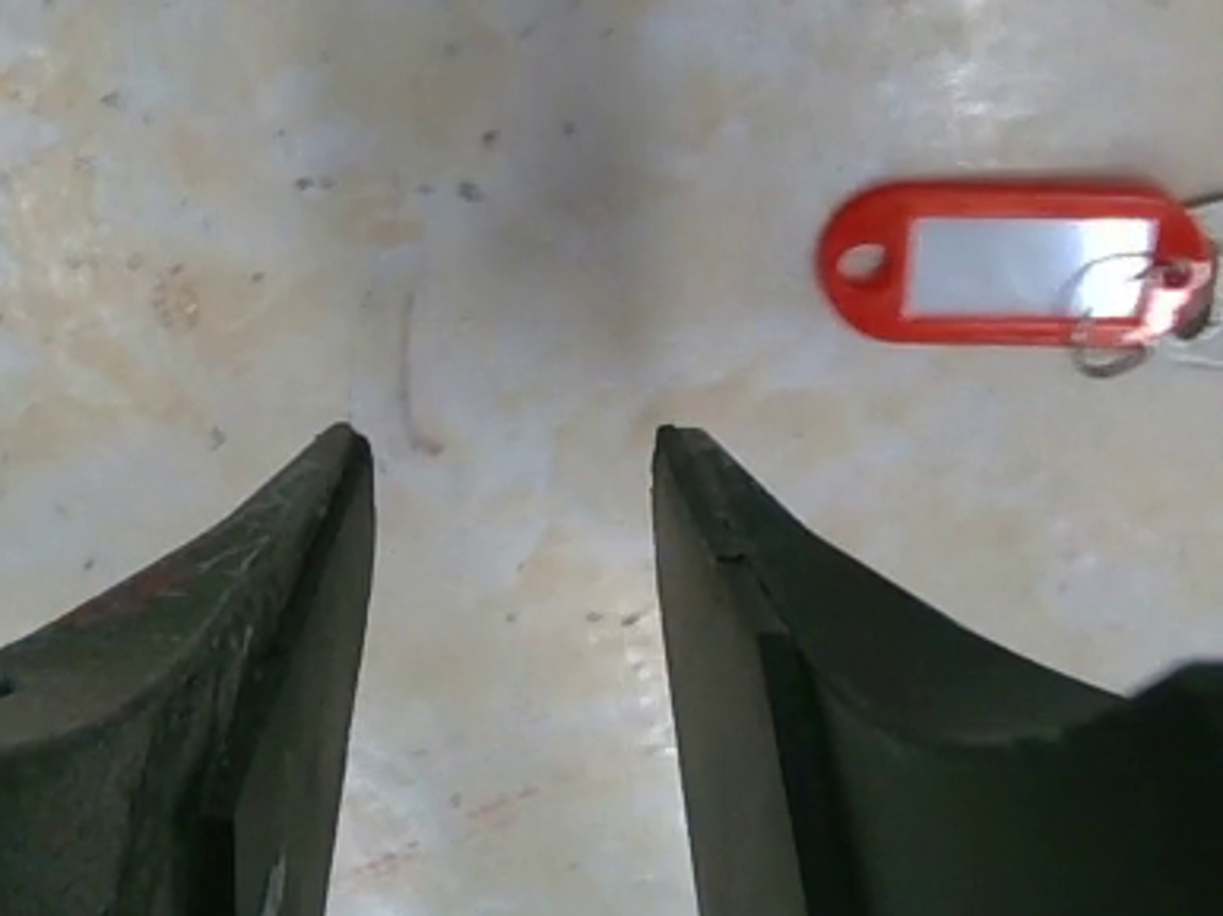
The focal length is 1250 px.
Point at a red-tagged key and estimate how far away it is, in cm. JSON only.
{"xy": [1075, 264], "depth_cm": 16.2}
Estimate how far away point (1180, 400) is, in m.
0.17
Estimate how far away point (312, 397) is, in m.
0.18
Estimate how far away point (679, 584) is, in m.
0.12
